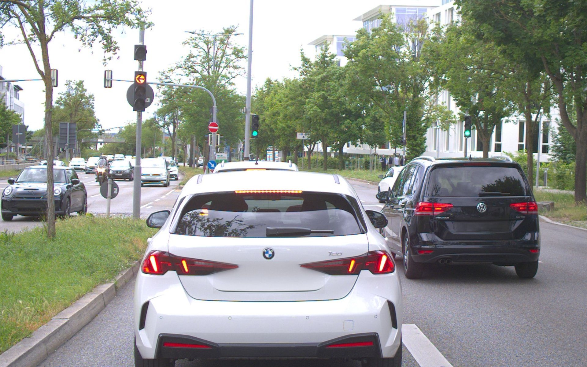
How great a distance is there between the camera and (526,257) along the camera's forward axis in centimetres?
1273

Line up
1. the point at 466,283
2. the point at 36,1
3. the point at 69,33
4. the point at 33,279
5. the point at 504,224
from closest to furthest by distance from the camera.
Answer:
1. the point at 33,279
2. the point at 504,224
3. the point at 466,283
4. the point at 69,33
5. the point at 36,1

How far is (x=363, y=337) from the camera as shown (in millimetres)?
6657

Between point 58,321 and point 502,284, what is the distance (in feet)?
21.7

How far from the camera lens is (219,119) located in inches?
2306

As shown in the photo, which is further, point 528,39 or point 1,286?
point 528,39

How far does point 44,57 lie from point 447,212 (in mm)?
6826

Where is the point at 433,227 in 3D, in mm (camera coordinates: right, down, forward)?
(1735, 576, 12831)

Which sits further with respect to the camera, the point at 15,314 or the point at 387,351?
the point at 15,314

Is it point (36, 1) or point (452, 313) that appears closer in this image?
point (452, 313)

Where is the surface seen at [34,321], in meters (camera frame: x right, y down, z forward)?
(-2.17, 1.19, 8.84)

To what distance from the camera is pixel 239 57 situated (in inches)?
3045

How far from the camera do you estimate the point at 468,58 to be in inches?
1523

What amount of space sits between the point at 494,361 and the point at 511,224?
4.65 meters

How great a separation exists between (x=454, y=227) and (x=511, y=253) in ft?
2.46

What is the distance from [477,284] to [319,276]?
7451mm

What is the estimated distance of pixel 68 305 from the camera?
9936 mm

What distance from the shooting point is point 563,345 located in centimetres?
904

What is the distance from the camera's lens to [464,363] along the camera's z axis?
8186mm

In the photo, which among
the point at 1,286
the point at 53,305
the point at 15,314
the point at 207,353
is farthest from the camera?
the point at 1,286

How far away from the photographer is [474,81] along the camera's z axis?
3777 centimetres

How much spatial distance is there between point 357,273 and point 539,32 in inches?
1038

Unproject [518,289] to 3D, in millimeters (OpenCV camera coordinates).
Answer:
(2851, 1361, 13130)
